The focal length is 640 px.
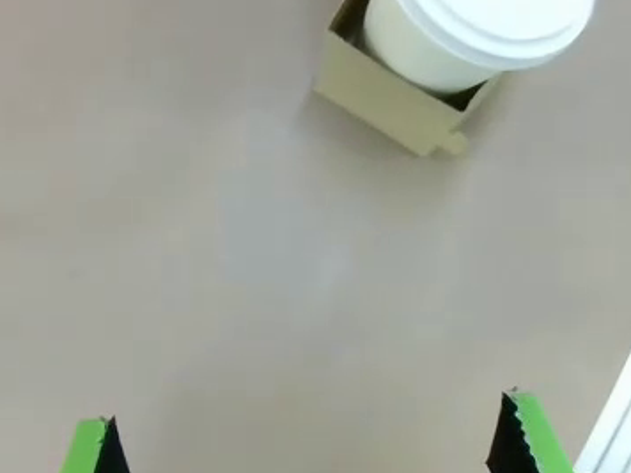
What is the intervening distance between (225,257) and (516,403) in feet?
0.918

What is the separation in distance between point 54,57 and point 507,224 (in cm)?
31.6

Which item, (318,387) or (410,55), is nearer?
(410,55)

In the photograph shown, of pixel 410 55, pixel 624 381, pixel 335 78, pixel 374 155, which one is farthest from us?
pixel 624 381

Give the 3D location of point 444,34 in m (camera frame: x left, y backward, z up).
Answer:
(-0.050, -0.235, 0.077)

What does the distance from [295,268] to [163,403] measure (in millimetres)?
114

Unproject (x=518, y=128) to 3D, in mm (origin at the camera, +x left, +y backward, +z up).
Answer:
(-135, -409, 72)

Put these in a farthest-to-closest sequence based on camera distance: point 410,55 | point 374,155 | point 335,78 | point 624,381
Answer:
point 624,381, point 374,155, point 335,78, point 410,55

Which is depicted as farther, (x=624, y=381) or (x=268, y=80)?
(x=624, y=381)

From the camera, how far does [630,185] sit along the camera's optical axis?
1.351 feet

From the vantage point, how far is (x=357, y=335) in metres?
0.385

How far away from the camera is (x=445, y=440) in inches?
15.05

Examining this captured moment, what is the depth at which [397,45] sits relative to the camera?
285 millimetres

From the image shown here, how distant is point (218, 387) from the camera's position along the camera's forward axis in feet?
1.231

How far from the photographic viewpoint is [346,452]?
0.377 meters

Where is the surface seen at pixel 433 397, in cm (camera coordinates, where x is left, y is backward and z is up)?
(-7.4, -38.5, -9.9)

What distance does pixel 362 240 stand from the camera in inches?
15.44

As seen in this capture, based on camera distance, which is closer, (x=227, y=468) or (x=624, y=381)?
(x=227, y=468)

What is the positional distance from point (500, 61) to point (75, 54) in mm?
282

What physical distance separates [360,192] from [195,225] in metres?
0.103

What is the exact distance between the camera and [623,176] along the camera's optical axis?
0.412 metres

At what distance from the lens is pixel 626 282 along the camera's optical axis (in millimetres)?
404

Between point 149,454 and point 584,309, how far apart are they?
0.293 m
